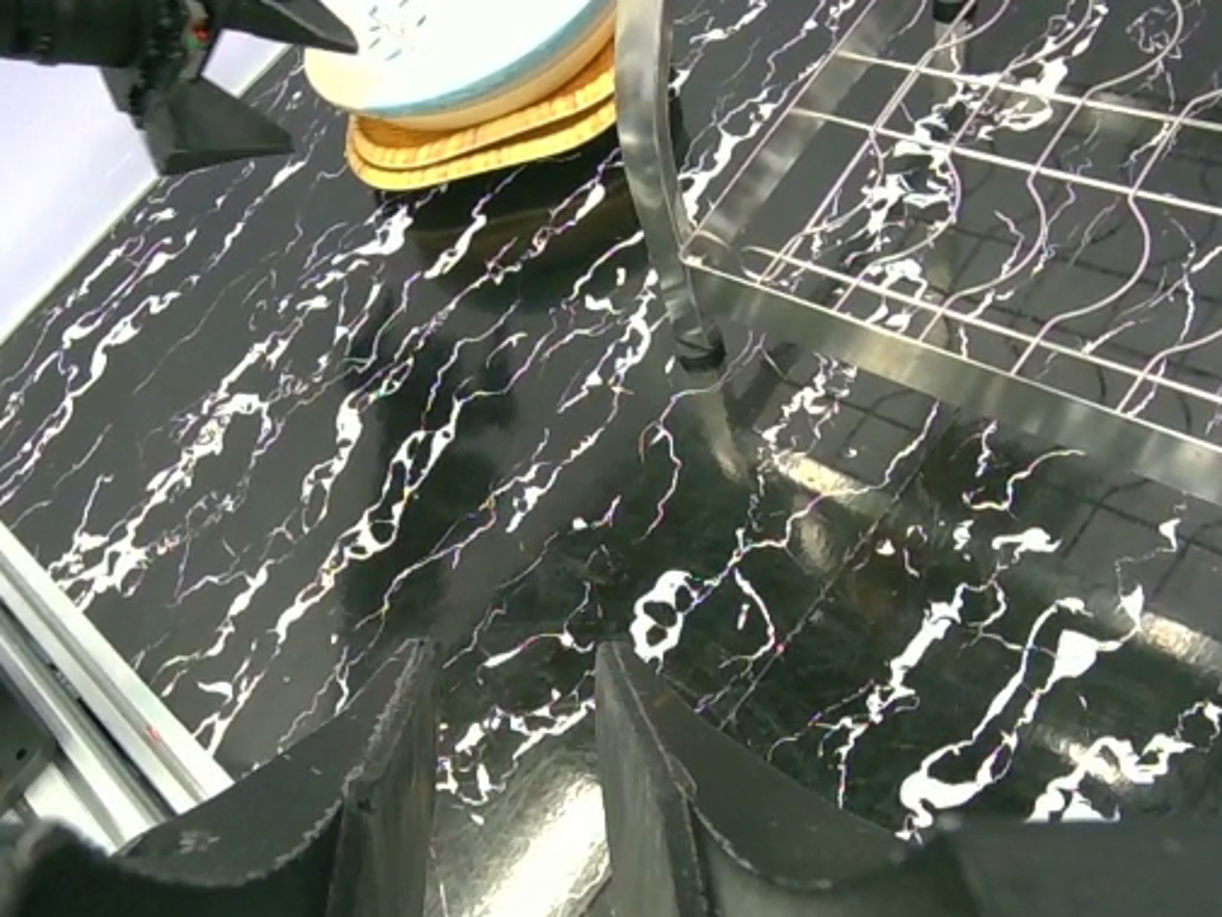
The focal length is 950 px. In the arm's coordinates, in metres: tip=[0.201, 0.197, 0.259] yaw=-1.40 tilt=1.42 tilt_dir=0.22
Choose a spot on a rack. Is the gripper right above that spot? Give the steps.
Rack: pixel (1015, 202)
Spot straight below the gripper: (751, 911)
Gap right in the image ≈ 0.165 m
Gap up in the image ≈ 0.306 m
Image right, in the arm's axes = (cos(yaw), sin(yaw)) = (cos(-1.40), sin(-1.40)) = (0.170, -0.985)
Image up, in the arm's axes = (-sin(yaw), cos(yaw)) = (0.985, 0.170)
Move = gap right × image right + gap up × image up = 0.165 × (0.170, -0.985) + 0.306 × (0.985, 0.170) = (0.329, -0.111) m
Target = tip + move = (0.201, 0.197) + (0.329, -0.111) = (0.530, 0.086) m
Length of the move = √(0.329² + (-0.111)²) = 0.347 m
Lined up (within 0.02 m)? 0.347 ≥ 0.02, so no
